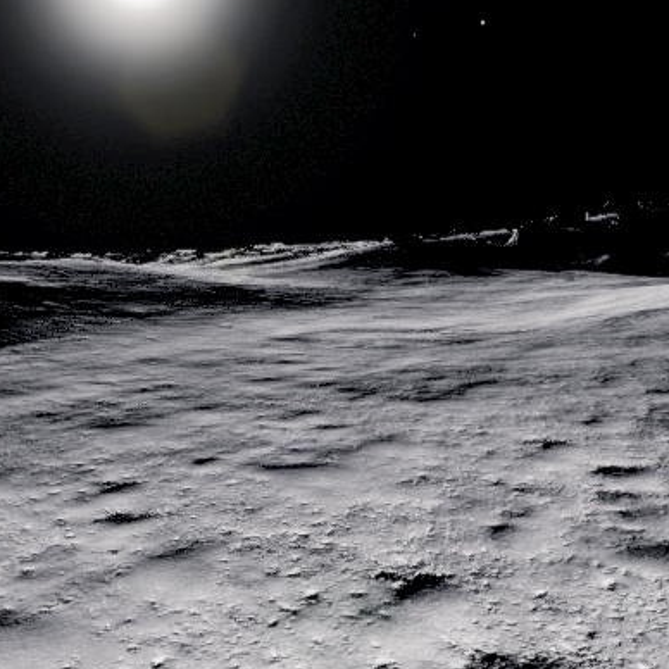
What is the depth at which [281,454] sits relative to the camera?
7.99m

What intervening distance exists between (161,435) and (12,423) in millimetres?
3393

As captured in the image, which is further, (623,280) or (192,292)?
(623,280)

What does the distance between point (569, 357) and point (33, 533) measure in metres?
11.9

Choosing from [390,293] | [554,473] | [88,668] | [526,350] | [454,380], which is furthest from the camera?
[390,293]

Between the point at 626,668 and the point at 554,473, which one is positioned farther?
the point at 554,473

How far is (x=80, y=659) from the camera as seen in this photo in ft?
11.9

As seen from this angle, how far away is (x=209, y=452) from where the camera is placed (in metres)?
8.15

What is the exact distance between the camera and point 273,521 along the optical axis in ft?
19.0

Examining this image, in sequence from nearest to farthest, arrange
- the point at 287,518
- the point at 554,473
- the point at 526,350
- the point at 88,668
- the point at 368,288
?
the point at 88,668, the point at 287,518, the point at 554,473, the point at 526,350, the point at 368,288

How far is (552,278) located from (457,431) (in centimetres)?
2970

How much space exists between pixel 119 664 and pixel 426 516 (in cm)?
334

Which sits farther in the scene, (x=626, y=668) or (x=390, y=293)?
(x=390, y=293)

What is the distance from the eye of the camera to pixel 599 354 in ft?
45.1

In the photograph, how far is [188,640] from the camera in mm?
3857

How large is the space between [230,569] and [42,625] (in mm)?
1585

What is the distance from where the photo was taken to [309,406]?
10.7 metres

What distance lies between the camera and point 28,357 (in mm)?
15776

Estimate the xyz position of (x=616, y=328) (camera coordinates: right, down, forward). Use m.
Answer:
(7.57, -0.13, 16.41)

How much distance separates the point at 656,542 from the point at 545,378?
6.76 metres

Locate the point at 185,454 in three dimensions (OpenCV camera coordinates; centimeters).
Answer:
(-229, 183, 810)

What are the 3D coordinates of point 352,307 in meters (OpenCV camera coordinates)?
(0.66, -1.16, 25.20)

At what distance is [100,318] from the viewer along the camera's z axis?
70.5ft
